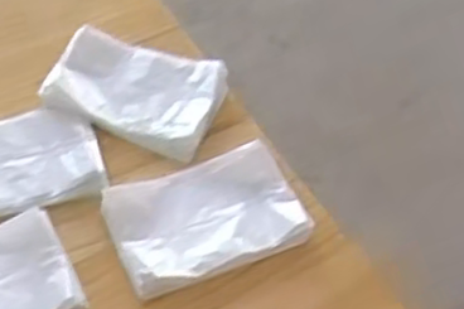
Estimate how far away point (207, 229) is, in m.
0.602
